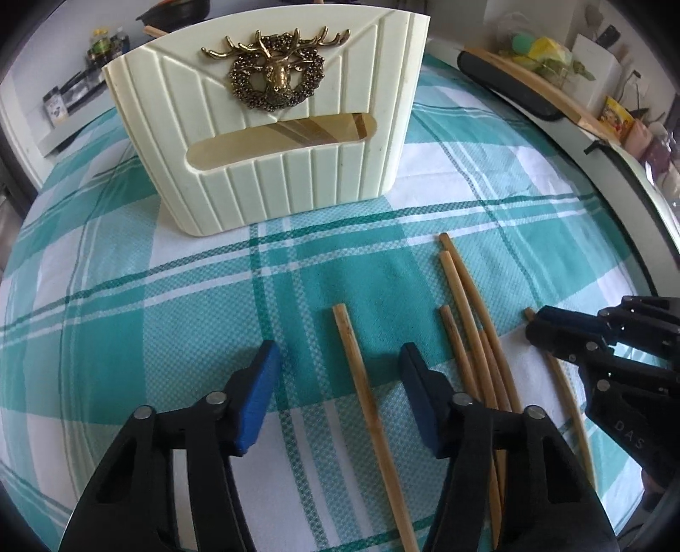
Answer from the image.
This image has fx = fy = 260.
1. How far do you reckon the spot at column 541, row 297 is from the spot at column 277, row 491 in centimeters? Roughly is fine. Number only.
20
2. camera to the spot at column 370, row 414 distance pls
(in centimeters) Roughly is fine. Number only.
11
3. Can you tell how far the spot at column 300, row 118 is from the camera in centimeters? Roughly is fine. Number only.
10
4. At what distance from the camera does the spot at column 222, row 320 appear in centimeters? Roughly is fine. Number only.
13
